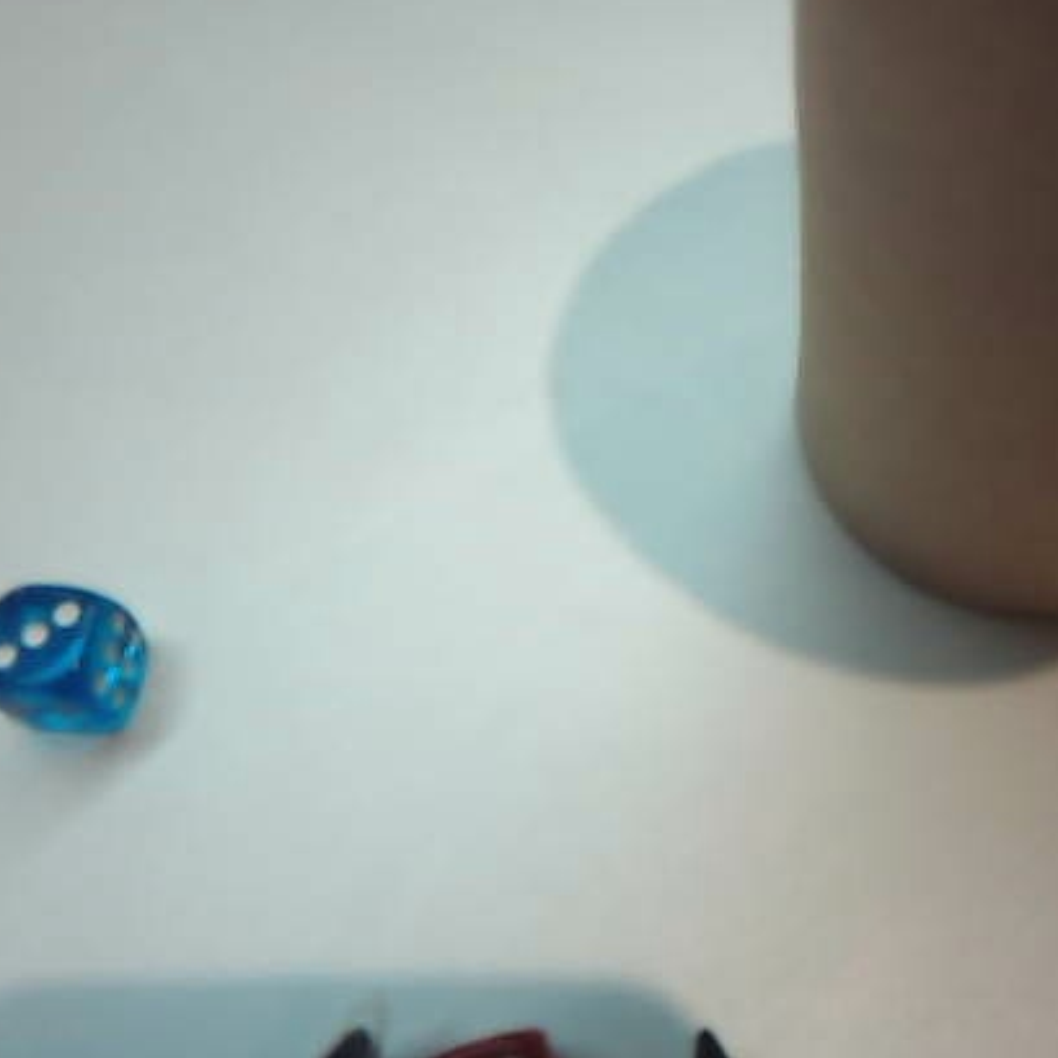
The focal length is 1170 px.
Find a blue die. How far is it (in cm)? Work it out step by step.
Pixel: (60, 650)
Opposite edges: (60, 585), (60, 730)
Apparent size = 730 − 585 = 145 px
Physical size ≈ 1.4 cm
Depth = focal length × physical size ÷ apparent size = 1170 × 1.4 ÷ 145 = 11.3 cm
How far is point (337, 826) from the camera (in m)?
0.117
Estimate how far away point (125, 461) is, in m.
0.135
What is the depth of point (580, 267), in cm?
14.7
